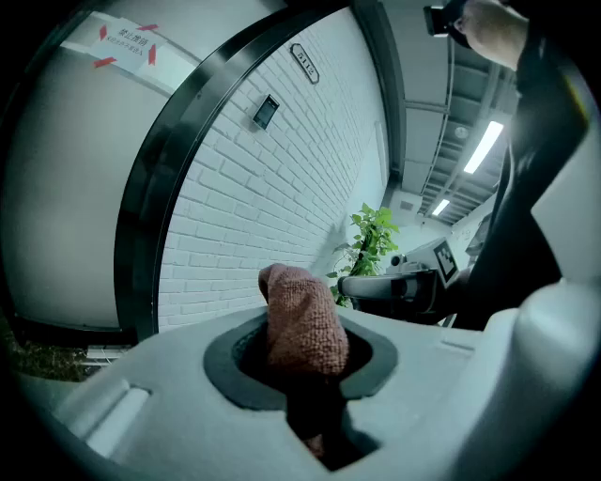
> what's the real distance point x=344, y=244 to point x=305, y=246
42.3 cm.
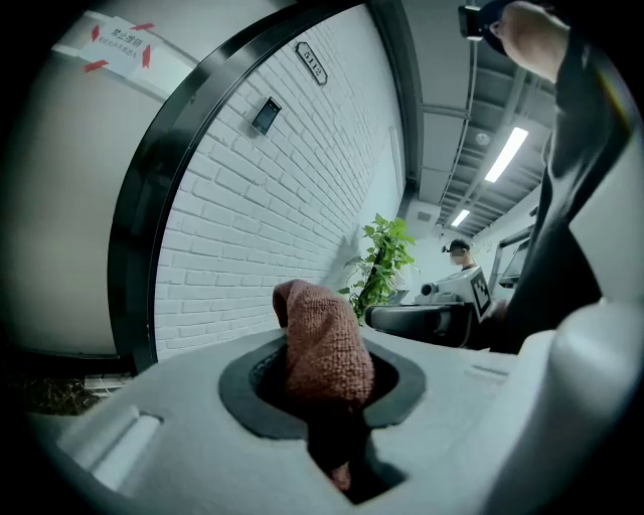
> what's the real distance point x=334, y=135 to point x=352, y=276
159.7 cm.
